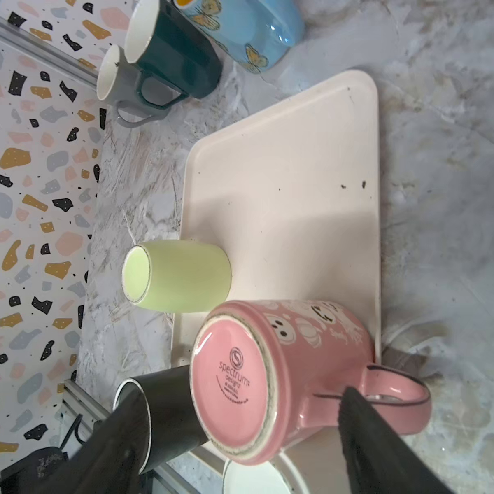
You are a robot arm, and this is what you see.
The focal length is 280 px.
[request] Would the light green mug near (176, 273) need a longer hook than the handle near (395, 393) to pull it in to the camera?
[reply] yes
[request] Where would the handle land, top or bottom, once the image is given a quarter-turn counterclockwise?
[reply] top
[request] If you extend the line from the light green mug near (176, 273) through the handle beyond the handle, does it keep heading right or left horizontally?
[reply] right
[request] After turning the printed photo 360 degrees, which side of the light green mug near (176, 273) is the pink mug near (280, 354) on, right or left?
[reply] right
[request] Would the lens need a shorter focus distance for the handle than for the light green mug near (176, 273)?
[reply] yes
